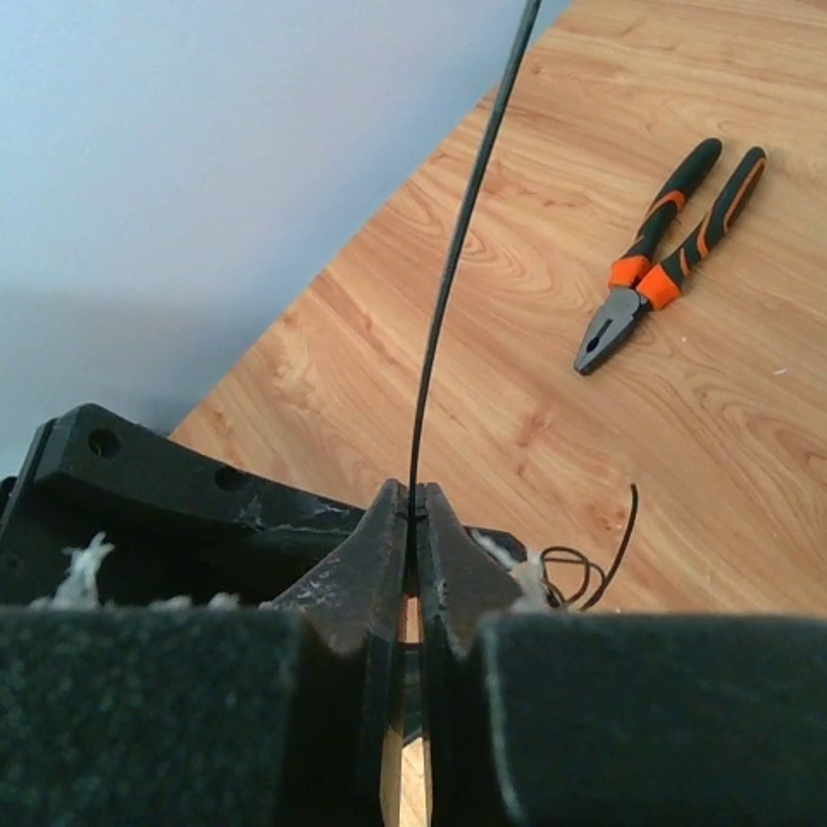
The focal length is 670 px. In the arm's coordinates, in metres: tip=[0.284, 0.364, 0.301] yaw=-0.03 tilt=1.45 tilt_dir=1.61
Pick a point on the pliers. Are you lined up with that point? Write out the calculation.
Pliers: at (641, 288)
Where the gripper would land if lowered vertically: (673, 693)
Offset right in the picture: about 0.034 m, ignoring height (the point only appears left of the landing spot because of the viewpoint)
Offset up in the picture: about 0.253 m
Picture right, in the arm's axes = (cos(yaw), sin(yaw)) = (cos(-0.03), sin(-0.03)) = (1.000, -0.030)
Picture up, in the arm's axes = (-sin(yaw), cos(yaw)) = (0.030, 1.000)
Move = offset right * picture right + offset up * picture up = 0.034 * (1.000, -0.030) + 0.253 * (0.030, 1.000) = (0.042, 0.252) m
Goal = tip + move = (0.284, 0.364) + (0.042, 0.252) = (0.326, 0.616) m
Distance to move = sqrt(0.042^2 + 0.252^2) = 0.255 m
Lined up (within 0.02 m)? 0.255 >= 0.02, so no
